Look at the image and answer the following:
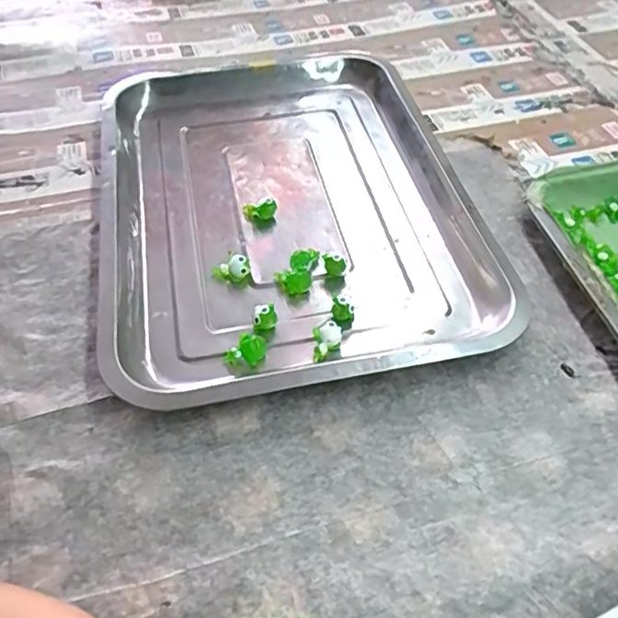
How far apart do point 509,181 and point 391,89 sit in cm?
13.4

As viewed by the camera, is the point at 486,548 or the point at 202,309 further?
the point at 202,309

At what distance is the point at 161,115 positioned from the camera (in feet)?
1.677

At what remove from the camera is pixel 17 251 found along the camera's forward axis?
1.318ft

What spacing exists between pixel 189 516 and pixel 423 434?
0.134 meters

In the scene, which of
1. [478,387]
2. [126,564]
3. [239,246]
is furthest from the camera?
[239,246]

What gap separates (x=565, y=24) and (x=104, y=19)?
1.677ft

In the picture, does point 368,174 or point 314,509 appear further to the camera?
point 368,174

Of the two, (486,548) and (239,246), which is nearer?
(486,548)

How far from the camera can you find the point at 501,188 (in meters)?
0.459

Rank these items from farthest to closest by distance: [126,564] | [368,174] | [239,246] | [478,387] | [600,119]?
1. [600,119]
2. [368,174]
3. [239,246]
4. [478,387]
5. [126,564]

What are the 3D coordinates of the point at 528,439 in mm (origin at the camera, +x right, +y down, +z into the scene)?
(123, 73, 319)

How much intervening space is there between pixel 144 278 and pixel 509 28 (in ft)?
1.660

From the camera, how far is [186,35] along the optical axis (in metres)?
0.635

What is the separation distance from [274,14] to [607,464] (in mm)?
594

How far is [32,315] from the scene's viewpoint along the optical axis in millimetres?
367

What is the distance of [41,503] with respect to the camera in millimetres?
291

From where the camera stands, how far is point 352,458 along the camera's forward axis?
0.312 m

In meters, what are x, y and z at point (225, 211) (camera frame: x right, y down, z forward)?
(-0.065, -0.076, 0.441)

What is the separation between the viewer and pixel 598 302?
14.15 inches

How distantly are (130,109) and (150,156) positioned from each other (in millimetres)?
60

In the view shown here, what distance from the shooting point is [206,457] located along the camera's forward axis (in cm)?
31.0

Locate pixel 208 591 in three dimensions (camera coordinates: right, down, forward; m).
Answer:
(-0.047, 0.132, 0.265)
